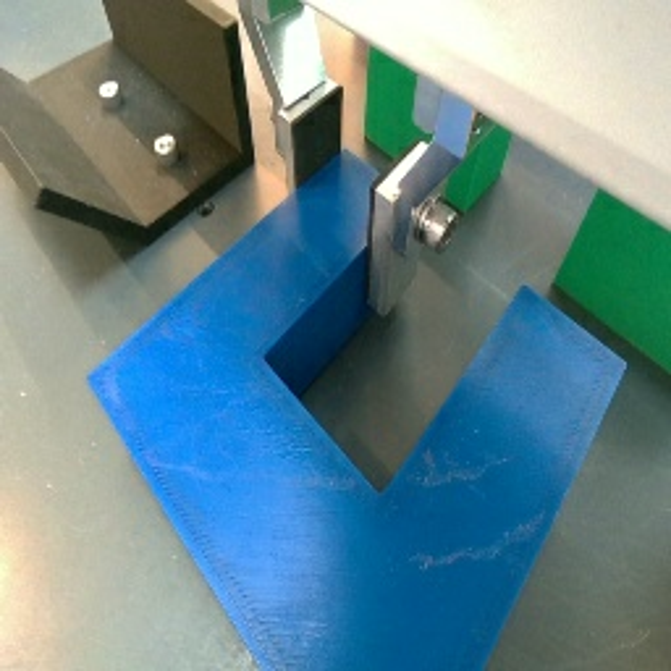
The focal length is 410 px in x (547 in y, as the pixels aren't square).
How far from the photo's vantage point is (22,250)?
17.0 cm

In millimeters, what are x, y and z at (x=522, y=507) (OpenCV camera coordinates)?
(43, 28, 89)

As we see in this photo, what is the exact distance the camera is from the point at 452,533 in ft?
0.28

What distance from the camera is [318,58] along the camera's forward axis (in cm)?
12.9

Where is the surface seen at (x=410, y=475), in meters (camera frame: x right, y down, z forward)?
(0.019, 0.024, 0.093)

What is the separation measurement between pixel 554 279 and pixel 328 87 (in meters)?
0.10

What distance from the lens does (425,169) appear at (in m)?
0.11

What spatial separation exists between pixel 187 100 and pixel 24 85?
0.289ft

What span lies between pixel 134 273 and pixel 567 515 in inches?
6.48

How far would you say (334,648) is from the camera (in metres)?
0.08

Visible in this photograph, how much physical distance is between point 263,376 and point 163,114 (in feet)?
0.48

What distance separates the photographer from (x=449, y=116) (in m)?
0.10

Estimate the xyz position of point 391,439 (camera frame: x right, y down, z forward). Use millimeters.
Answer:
(20, 25, 131)

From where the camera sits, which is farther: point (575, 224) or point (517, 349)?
point (575, 224)

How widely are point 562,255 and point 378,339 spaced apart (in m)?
0.08

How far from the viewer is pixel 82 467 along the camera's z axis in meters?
0.13

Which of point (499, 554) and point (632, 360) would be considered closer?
point (499, 554)

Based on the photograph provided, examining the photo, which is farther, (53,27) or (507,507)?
(53,27)

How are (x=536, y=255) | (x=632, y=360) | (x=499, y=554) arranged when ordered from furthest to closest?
(x=536, y=255)
(x=632, y=360)
(x=499, y=554)

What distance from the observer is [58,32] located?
0.25 m

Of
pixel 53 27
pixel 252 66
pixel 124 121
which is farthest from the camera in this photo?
pixel 53 27

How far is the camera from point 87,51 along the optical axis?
0.23 metres

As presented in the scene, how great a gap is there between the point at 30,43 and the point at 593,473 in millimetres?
334
